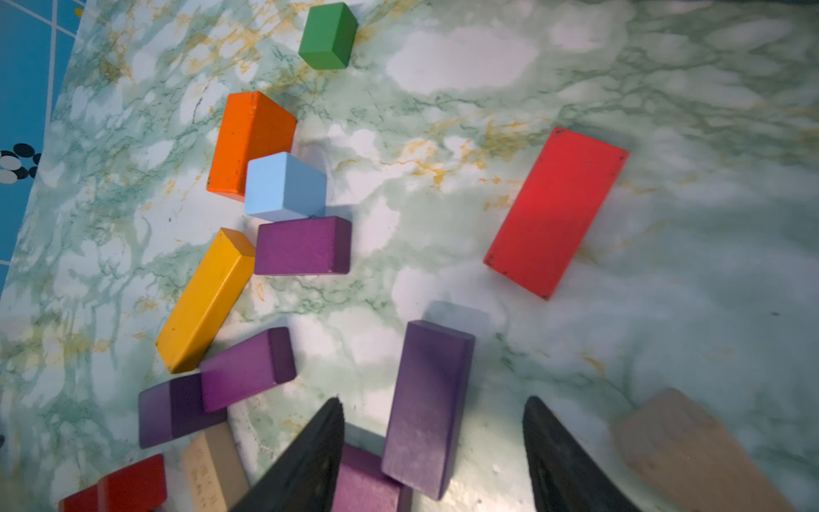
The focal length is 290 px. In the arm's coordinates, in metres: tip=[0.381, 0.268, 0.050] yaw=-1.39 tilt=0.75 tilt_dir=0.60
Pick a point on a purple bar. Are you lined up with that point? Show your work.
Purple bar: pixel (427, 389)
Going straight down, the gripper lands at: (446, 396)
Error right in the image ≈ -0.009 m
Error up in the image ≈ 0.002 m
Image right, in the arm's axes = (cos(yaw), sin(yaw)) = (cos(-1.39), sin(-1.39)) = (0.180, -0.984)
Image up, in the arm's axes = (-sin(yaw), cos(yaw)) = (0.984, 0.180)
Move = error right × image right + error up × image up = -0.009 × (0.180, -0.984) + 0.002 × (0.984, 0.180) = (0.000, 0.009) m
Target = tip + move = (0.381, 0.268) + (0.000, 0.009) = (0.381, 0.277) m
Distance to move = √(0.000² + 0.009²) = 0.009 m
Lined up (within 0.02 m)? 0.009 < 0.02, so yes
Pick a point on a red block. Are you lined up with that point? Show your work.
Red block: pixel (556, 213)
Going straight down, the gripper lands at: (446, 396)
Error right in the image ≈ 0.046 m
Error up in the image ≈ 0.067 m
Image right, in the arm's axes = (cos(yaw), sin(yaw)) = (cos(-1.39), sin(-1.39)) = (0.180, -0.984)
Image up, in the arm's axes = (-sin(yaw), cos(yaw)) = (0.984, 0.180)
Move = error right × image right + error up × image up = 0.046 × (0.180, -0.984) + 0.067 × (0.984, 0.180) = (0.074, -0.033) m
Target = tip + move = (0.381, 0.268) + (0.074, -0.033) = (0.455, 0.235) m
Distance to move = √(0.074² + (-0.033)²) = 0.081 m
Lined up (within 0.02 m)? 0.081 ≥ 0.02, so no
